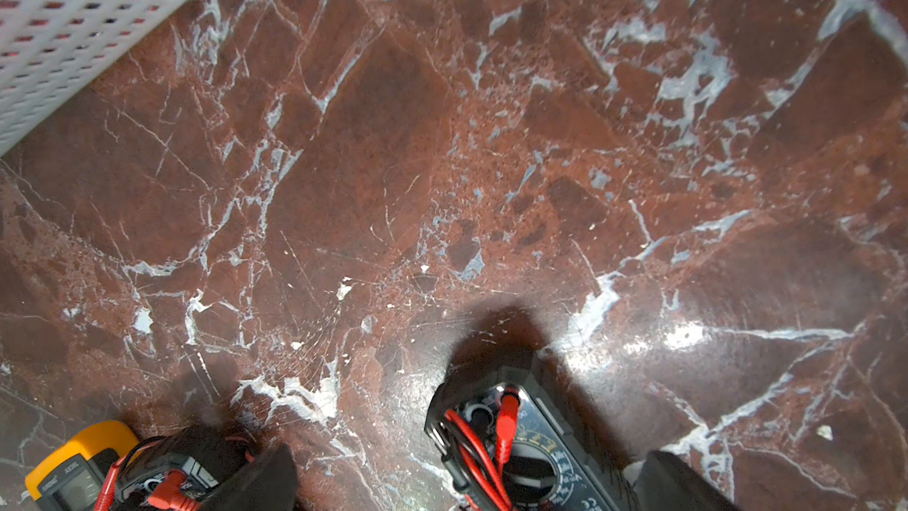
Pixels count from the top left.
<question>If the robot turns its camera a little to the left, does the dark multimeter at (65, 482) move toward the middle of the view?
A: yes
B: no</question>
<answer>A: yes</answer>
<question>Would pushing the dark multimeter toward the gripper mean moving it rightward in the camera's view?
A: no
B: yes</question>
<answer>B: yes</answer>
